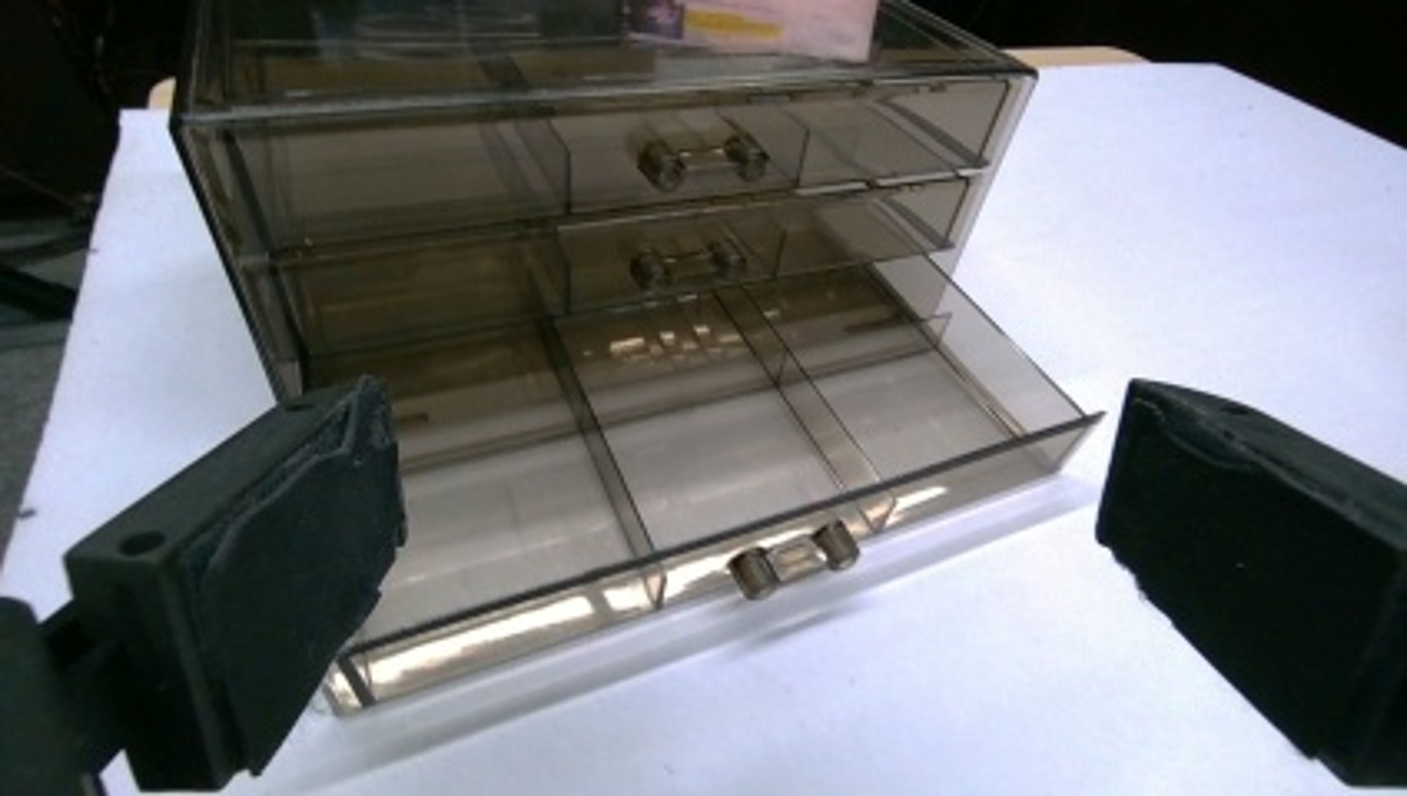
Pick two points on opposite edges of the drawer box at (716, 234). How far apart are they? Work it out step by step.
Real size ≈ 23.3 cm
Edges: (268, 359), (997, 157)
Apparent size = √((997 - 268)² + (359 - 157)²) = 756 px
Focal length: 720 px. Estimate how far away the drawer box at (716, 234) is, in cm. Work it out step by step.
Depth = focal length × real size / apparent size = 720 × 23.3 / 756 = 22.2 cm
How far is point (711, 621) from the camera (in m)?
0.19
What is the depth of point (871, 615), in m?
0.20
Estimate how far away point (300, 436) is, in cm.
7.2
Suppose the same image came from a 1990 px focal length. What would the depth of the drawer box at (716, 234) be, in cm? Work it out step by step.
Depth = focal length × real size / apparent size = 1990 × 23.3 / 756 = 61.3 cm
